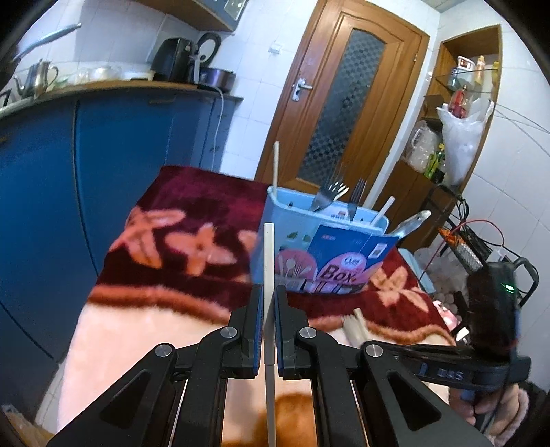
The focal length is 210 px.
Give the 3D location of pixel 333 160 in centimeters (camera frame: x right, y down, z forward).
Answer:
(45.5, -54.5, 142.3)

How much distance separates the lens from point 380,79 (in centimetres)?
102.5

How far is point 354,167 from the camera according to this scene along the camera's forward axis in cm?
141.9

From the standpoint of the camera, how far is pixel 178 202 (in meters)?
0.35

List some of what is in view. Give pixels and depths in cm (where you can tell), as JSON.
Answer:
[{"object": "white stick", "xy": [275, 165]}, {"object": "utensil box", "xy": [320, 248], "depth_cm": 22.5}, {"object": "blanket", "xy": [193, 241], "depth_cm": 28.8}, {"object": "flat white utensil handle", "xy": [269, 254], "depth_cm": 12.8}, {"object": "metal handle", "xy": [411, 224], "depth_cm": 27.0}]

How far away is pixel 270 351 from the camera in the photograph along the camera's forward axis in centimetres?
10.3

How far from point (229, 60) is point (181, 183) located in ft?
4.50

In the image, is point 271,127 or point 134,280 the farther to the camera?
point 271,127

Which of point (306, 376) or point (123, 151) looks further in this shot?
point (123, 151)

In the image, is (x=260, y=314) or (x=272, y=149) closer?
(x=260, y=314)

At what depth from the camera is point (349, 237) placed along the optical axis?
0.22 m

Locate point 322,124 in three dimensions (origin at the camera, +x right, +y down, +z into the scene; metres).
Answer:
(0.358, -0.767, 1.294)

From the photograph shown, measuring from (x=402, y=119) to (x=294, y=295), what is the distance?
5.110 ft

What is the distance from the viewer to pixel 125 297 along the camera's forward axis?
0.600 ft

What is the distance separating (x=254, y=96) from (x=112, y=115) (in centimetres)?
113.8

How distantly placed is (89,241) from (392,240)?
79.6 centimetres

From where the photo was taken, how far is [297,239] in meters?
0.23

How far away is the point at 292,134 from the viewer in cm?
136.6
